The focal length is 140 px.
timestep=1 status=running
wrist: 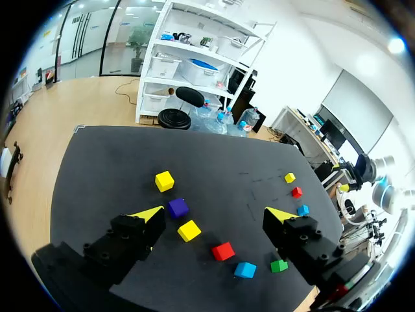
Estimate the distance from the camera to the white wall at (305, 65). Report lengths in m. 1.82
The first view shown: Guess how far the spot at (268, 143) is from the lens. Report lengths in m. 0.66
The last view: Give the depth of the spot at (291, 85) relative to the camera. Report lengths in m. 2.18
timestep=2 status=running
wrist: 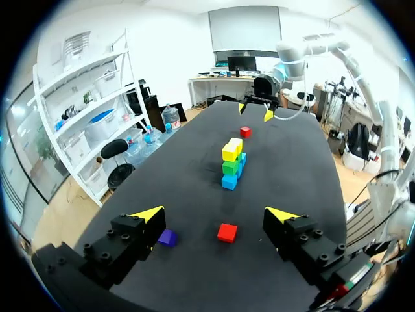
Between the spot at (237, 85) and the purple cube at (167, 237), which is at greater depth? spot at (237, 85)
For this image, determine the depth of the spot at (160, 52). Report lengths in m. 1.82
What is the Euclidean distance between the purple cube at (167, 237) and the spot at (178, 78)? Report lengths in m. 2.95
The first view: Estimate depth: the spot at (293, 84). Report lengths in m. 2.16
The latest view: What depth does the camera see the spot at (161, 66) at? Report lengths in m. 1.98
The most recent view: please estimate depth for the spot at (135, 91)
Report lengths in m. 1.35
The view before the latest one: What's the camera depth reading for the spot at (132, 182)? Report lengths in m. 0.26
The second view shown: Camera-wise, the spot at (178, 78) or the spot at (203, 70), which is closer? spot at (178, 78)
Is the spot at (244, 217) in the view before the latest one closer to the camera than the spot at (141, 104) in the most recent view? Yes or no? Yes.
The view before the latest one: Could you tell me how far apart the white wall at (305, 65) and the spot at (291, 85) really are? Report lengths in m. 0.60
